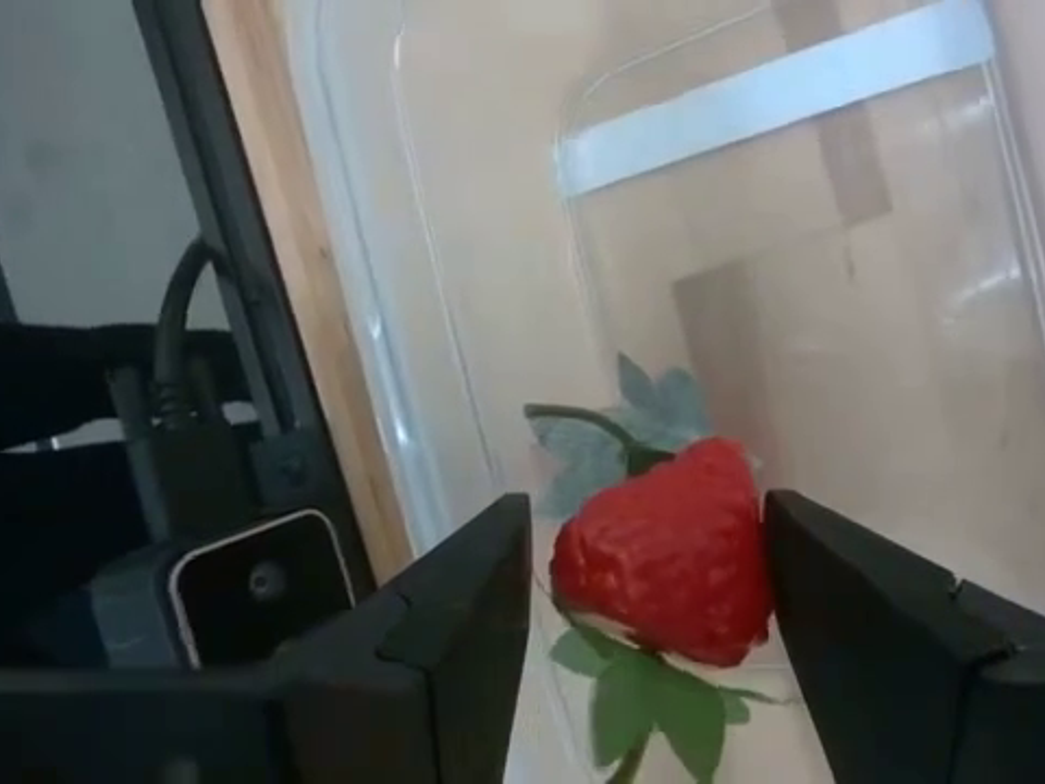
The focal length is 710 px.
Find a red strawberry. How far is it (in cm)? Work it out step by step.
Position in the image: (669, 554)
Endpoints: (593, 614), (762, 529)
Size in the image = sqrt((762 - 593)^2 + (614 - 529)^2) = 189 px
Real size: about 2.8 cm
Distance from the camera = focal length * real size / size in the image = 710 * 2.8 / 189 = 10.5 cm
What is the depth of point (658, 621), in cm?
10.0
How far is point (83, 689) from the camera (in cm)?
3.5
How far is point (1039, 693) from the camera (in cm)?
5.0
